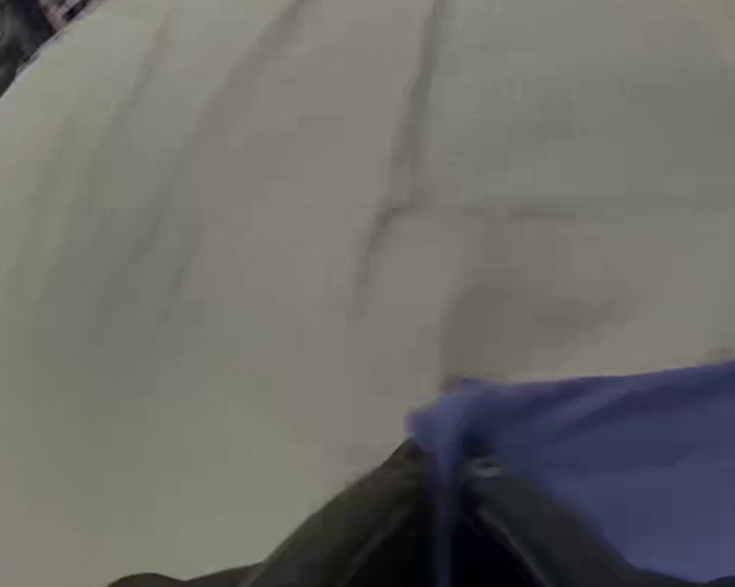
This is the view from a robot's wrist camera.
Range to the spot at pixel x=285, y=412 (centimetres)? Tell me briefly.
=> Looking through the camera, the spot at pixel x=285, y=412 is about 13.5 cm away.
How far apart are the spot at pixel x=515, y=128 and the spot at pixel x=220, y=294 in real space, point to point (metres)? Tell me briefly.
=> Between the spot at pixel x=515, y=128 and the spot at pixel x=220, y=294, the distance is 0.145 m.
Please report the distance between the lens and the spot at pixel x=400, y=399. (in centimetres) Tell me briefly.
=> The camera is separated from the spot at pixel x=400, y=399 by 12.8 cm.
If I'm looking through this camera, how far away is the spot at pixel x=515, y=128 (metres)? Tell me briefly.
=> From where the picture was taken, the spot at pixel x=515, y=128 is about 0.167 m away.
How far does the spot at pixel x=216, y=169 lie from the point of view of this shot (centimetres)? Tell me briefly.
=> The estimated depth of the spot at pixel x=216, y=169 from the camera is 20.5 cm.
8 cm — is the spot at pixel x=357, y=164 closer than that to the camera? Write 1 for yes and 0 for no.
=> 0
